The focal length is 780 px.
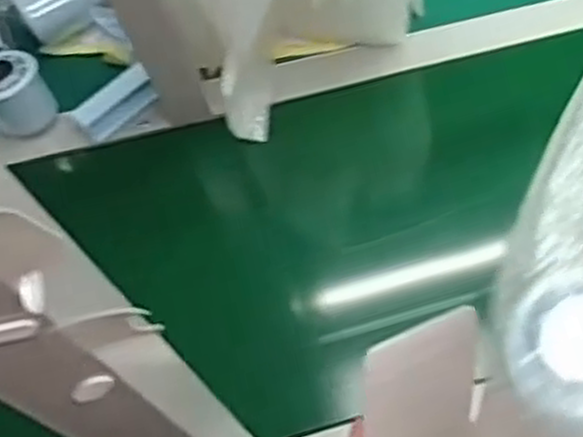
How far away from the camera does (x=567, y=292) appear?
304 millimetres

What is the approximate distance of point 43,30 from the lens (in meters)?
0.77

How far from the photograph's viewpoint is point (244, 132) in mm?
733

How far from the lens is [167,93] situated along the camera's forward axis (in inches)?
27.63

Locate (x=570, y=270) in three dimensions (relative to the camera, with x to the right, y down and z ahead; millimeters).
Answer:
(113, 21, 306)

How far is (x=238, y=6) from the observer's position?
598mm

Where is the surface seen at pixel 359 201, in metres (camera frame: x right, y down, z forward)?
(0.086, -0.022, 0.957)

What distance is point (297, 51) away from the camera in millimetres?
756

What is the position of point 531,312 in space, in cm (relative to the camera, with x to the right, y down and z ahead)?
(9.7, 3.8, 30.8)

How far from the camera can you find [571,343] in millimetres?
297

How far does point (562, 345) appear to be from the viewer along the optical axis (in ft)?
0.98

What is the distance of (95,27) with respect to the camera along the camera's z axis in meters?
0.78
